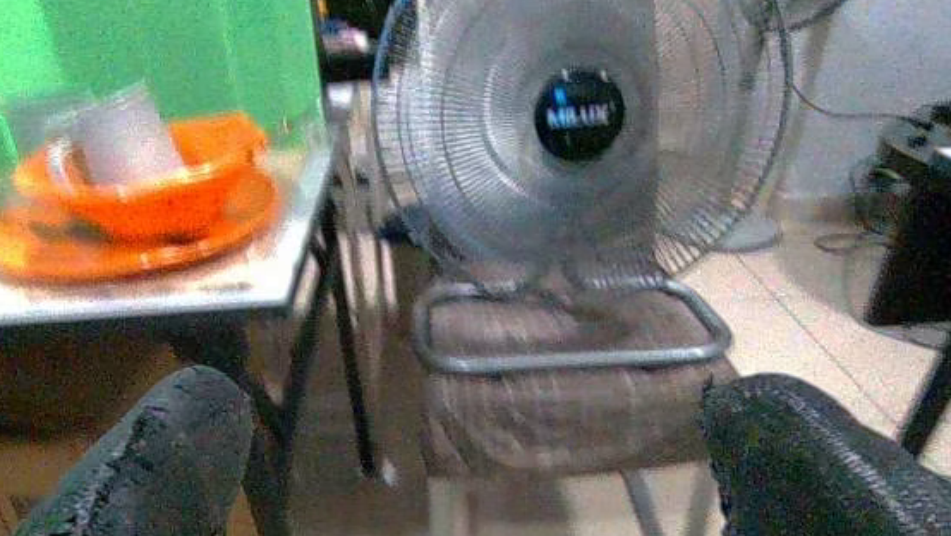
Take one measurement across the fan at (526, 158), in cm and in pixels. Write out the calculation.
Actual size ≈ 41.3 cm
Edges: (381, 158), (773, 158)
Size in pixels = 773 - 381 = 392 px
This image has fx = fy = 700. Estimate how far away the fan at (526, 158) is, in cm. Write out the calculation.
Depth = focal length * actual size / size in pixels = 700 * 41.3 / 392 = 73.7 cm
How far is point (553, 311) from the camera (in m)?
0.87
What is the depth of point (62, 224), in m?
0.54
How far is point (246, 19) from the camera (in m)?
0.64
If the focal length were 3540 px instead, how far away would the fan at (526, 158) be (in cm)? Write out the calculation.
Depth = focal length * actual size / size in pixels = 3540 * 41.3 / 392 = 373.0 cm
